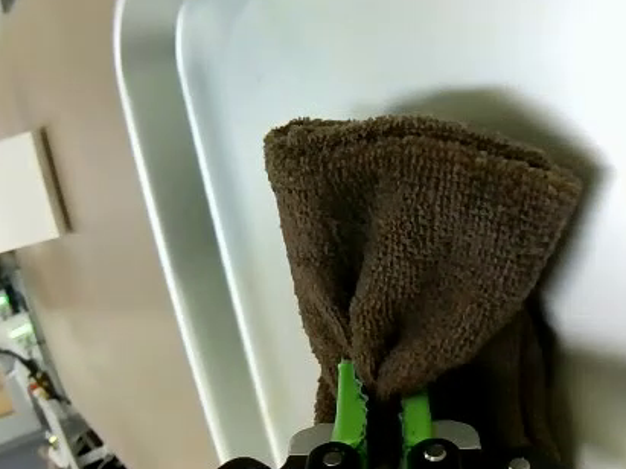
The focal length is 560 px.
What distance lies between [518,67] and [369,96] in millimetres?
51

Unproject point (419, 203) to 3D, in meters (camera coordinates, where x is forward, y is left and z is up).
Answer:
(0.121, -0.024, 0.007)

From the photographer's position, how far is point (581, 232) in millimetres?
123

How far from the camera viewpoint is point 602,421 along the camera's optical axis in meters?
0.130

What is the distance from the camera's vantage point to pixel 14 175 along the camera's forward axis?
46.6 centimetres

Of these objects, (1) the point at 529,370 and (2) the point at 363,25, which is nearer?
(1) the point at 529,370

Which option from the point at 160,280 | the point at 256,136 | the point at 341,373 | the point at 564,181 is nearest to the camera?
the point at 564,181

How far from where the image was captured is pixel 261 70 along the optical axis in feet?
0.651

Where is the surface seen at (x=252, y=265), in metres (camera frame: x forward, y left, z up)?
(0.245, 0.027, -0.014)

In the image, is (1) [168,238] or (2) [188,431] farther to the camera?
(2) [188,431]

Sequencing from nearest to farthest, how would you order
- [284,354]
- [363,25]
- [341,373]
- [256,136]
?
[341,373] < [363,25] < [256,136] < [284,354]

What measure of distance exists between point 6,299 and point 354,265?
251.0cm

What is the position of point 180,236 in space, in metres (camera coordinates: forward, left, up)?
(0.256, 0.062, -0.001)

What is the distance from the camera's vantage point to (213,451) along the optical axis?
14.37 inches

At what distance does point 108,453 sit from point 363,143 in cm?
250.5

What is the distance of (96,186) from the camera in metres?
0.386

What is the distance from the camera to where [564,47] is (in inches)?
4.43

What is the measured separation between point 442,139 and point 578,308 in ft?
0.183

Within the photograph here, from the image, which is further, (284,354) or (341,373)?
(284,354)

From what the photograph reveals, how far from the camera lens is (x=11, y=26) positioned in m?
0.490

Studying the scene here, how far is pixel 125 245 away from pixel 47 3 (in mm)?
204

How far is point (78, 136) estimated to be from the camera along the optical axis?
0.393 m
